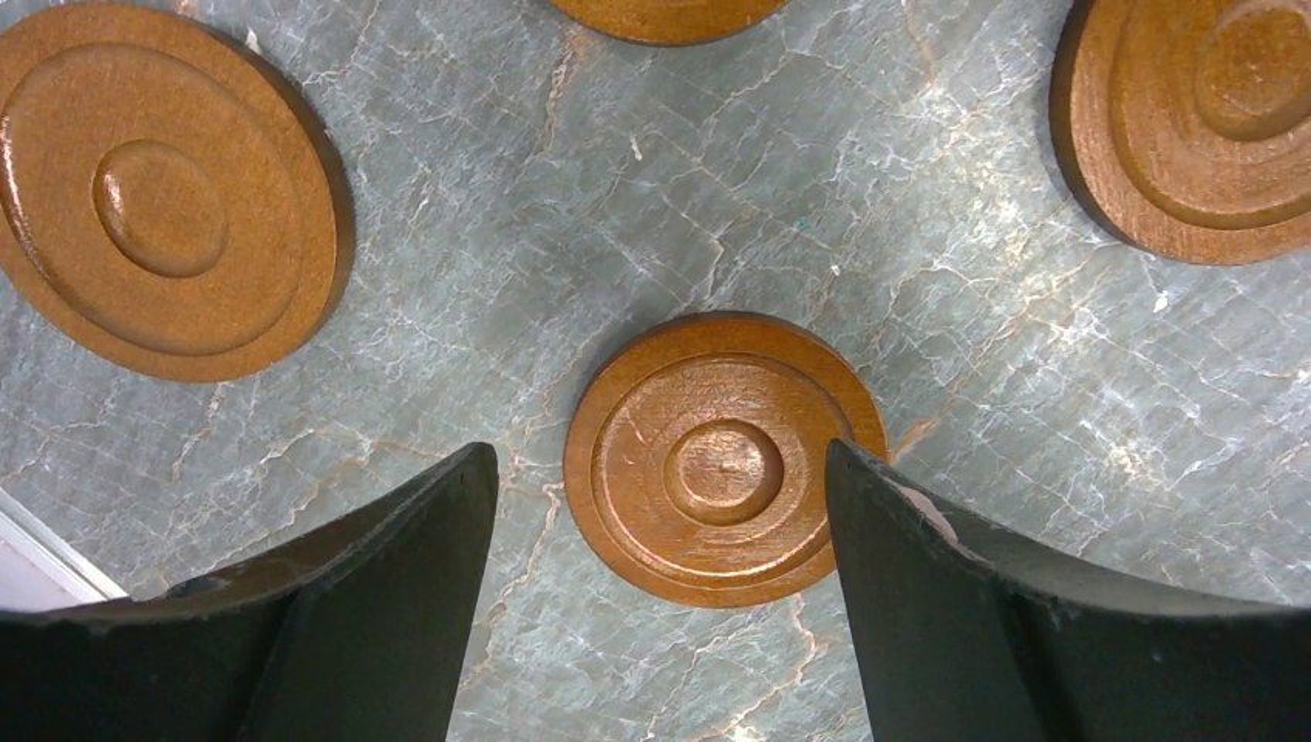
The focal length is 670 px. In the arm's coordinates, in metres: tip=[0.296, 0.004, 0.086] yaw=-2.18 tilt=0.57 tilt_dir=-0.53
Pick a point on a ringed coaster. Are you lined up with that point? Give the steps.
Ringed coaster: pixel (716, 405)
Going straight down, the gripper lands at: (668, 367)
Gap right in the picture ≈ 0.016 m
Gap up in the picture ≈ -0.014 m
Picture right, in the arm's axes = (cos(yaw), sin(yaw)) = (cos(-2.18), sin(-2.18)) = (-0.572, -0.820)
Picture up, in the arm's axes = (-sin(yaw), cos(yaw)) = (0.820, -0.572)
Move = gap right × picture right + gap up × picture up = 0.016 × (-0.572, -0.820) + (-0.014) × (0.820, -0.572) = (-0.021, -0.005) m
New position = tip + move = (0.296, 0.004) + (-0.021, -0.005) = (0.275, -0.001) m
Distance to move = √((-0.021)² + (-0.005)²) = 0.022 m
Lined up (within 0.02 m)? 0.022 ≥ 0.02, so no
